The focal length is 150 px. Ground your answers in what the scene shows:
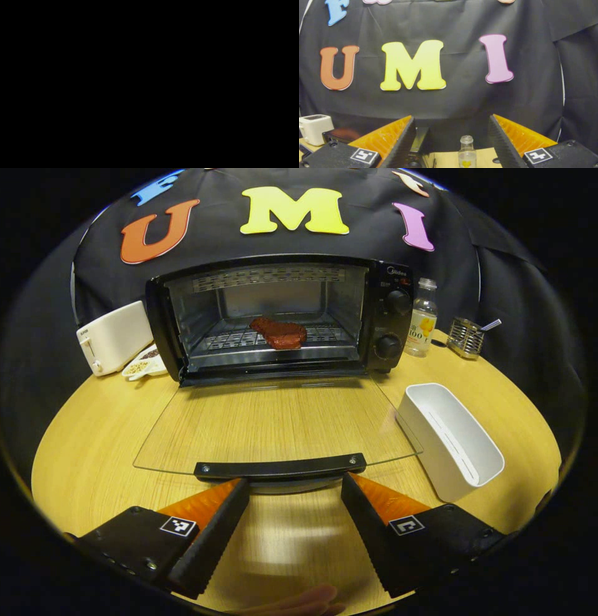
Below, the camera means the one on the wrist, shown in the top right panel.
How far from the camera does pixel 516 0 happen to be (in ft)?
2.64

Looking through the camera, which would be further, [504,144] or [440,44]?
[440,44]

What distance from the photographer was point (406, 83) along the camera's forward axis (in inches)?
30.48

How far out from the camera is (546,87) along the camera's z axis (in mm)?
760

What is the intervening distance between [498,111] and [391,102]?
573mm

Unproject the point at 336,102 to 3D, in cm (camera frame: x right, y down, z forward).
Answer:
(-66.6, 15.8, 71.8)

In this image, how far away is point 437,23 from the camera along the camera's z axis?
805mm

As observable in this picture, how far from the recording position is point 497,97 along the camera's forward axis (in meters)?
0.79

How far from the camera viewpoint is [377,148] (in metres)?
0.09

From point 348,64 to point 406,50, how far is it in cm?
37.9

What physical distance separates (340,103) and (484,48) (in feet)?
3.03

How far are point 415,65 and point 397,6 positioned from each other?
0.46 metres

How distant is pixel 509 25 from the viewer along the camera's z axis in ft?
2.61

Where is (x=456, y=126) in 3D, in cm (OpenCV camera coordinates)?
(4.1, 25.4, 77.0)

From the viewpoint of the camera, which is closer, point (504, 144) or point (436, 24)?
point (504, 144)

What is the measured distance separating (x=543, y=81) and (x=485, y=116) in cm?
41.7

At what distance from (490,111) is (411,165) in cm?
53.9

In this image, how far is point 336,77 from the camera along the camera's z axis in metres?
0.73

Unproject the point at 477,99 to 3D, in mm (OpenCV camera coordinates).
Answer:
(152, 97, 782)

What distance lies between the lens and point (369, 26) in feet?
2.50
